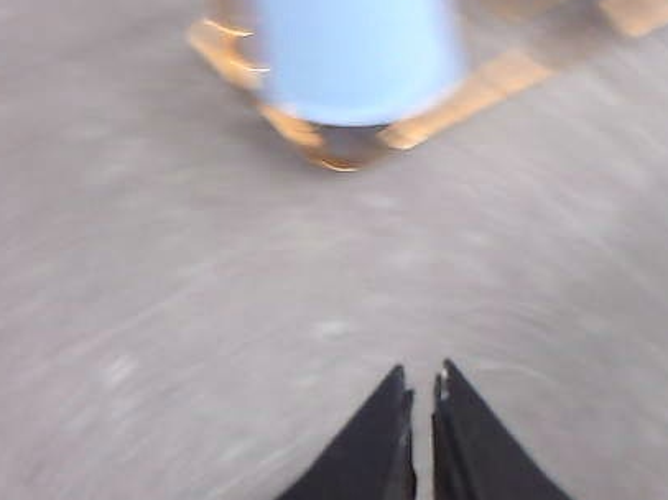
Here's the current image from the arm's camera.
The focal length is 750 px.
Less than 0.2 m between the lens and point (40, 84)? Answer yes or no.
no

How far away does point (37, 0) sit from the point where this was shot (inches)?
roughly 18.2 in

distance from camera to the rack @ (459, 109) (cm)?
roughly 36.2 cm

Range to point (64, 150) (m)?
roughly 0.373 m

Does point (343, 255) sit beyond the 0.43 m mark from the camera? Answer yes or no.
no

